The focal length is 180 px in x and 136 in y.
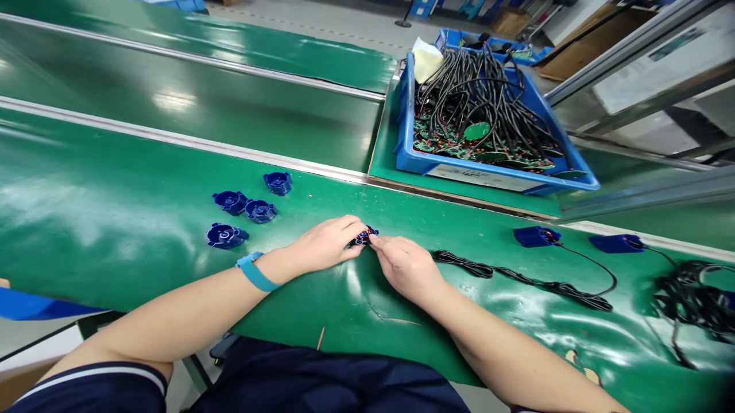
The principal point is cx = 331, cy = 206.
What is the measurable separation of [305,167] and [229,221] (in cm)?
22.4

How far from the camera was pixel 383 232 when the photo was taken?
0.364m

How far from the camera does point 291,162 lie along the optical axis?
425 mm

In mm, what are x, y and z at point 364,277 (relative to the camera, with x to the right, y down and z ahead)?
(57, 162, 311)

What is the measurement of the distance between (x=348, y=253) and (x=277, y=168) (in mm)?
294

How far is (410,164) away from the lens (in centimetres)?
35.8

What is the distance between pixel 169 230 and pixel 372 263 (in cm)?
38.0

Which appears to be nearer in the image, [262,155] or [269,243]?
[269,243]

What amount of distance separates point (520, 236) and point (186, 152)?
2.587 ft

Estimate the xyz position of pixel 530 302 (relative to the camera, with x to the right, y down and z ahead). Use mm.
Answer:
(376, 242, 340)

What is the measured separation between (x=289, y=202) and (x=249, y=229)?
4.04 inches

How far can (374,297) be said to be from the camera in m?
0.302

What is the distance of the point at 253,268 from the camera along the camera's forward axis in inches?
9.90

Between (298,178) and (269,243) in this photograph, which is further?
(298,178)

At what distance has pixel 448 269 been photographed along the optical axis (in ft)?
1.102

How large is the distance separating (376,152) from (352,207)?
0.613ft

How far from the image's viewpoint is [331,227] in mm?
278

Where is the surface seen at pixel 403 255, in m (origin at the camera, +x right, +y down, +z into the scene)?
(0.097, 0.088, 0.241)

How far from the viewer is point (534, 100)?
1.523ft

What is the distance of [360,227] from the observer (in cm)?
28.0
